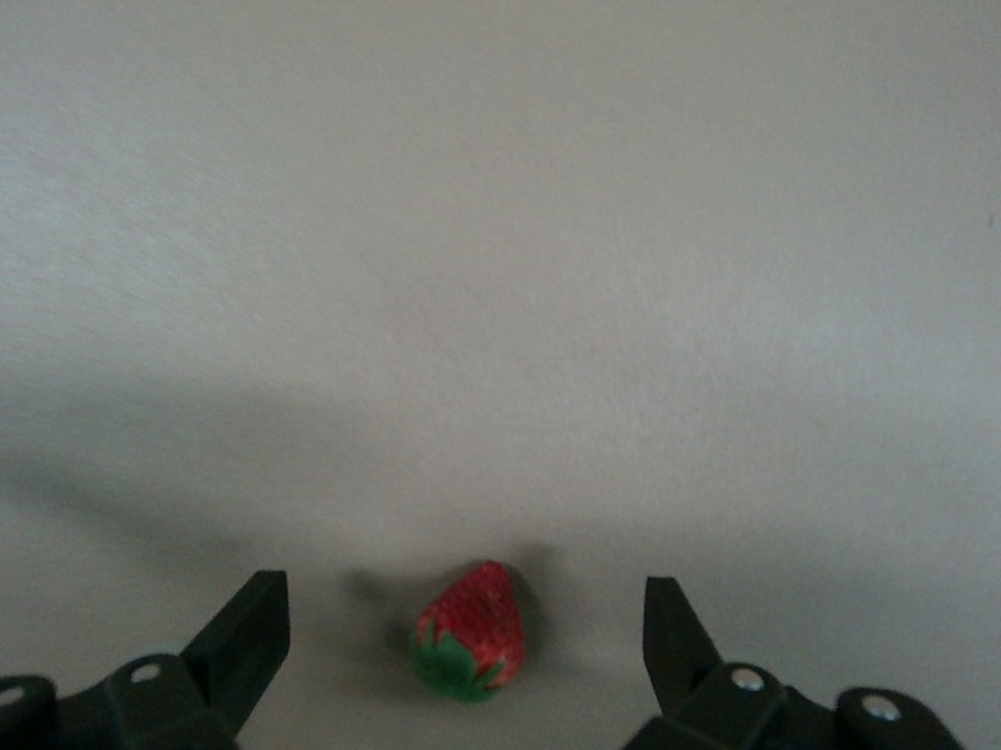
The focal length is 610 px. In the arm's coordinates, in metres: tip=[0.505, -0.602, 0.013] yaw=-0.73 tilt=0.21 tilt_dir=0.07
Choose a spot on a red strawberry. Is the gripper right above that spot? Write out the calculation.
Red strawberry: pixel (466, 644)
Going straight down, the gripper lands at: (466, 607)
Error right in the picture ≈ 0.000 m
Error up in the picture ≈ -0.008 m
Picture right, in the arm's axes = (cos(yaw), sin(yaw)) = (cos(-0.73), sin(-0.73)) = (0.745, -0.667)
Picture up, in the arm's axes = (-sin(yaw), cos(yaw)) = (0.667, 0.745)
Move = error right × picture right + error up × picture up = 0.000 × (0.745, -0.667) + (-0.008) × (0.667, 0.745) = (-0.005, -0.006) m
Target = tip + move = (0.505, -0.602) + (-0.005, -0.006) = (0.500, -0.608) m
Length of the move = √((-0.005)² + (-0.006)²) = 0.008 m
Lined up (within 0.02 m)? 0.008 < 0.02, so yes
